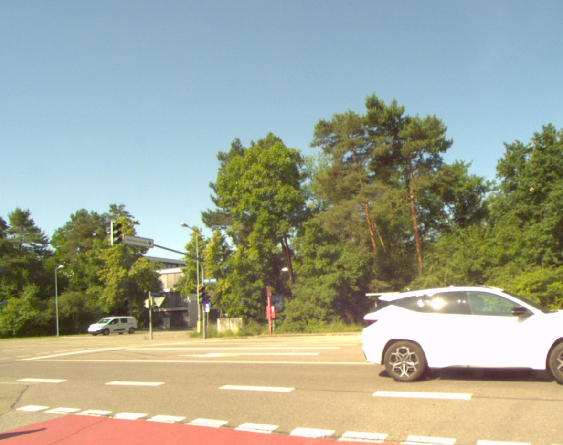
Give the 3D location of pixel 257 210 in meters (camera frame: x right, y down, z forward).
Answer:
(-1.58, -0.76, 37.48)

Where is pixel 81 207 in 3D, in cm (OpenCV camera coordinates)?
(-2729, -139, 6836)

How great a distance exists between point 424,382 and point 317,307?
24229 mm

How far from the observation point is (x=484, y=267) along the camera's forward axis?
26607 mm

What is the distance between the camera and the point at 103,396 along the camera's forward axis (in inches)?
333

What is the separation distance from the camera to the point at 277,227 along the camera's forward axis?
108 feet

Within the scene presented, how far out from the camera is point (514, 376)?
5.94m

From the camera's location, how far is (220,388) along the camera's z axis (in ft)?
27.2

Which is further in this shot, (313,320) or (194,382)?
(313,320)

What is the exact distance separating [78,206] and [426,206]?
51.0 meters

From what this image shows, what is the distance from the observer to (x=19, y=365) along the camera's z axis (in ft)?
49.0

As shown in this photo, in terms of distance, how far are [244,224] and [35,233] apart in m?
31.8

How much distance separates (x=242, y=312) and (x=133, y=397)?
25796 mm

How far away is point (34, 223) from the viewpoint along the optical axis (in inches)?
2326

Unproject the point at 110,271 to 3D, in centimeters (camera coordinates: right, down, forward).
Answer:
(-1842, 584, 5180)

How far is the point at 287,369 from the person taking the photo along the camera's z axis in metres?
10.1

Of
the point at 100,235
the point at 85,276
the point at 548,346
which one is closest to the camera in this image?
the point at 548,346

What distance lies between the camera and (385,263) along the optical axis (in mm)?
32905

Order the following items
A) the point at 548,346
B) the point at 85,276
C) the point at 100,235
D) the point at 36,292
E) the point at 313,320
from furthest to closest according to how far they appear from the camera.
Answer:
1. the point at 100,235
2. the point at 85,276
3. the point at 36,292
4. the point at 313,320
5. the point at 548,346

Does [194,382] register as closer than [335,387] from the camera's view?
No

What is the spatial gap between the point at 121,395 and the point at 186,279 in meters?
54.2

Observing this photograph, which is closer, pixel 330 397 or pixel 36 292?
pixel 330 397

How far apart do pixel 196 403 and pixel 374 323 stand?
3.33m
